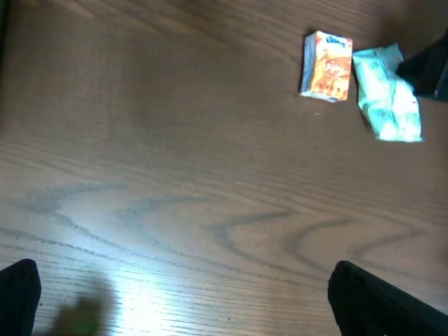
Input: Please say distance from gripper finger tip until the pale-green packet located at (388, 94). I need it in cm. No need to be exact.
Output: 39
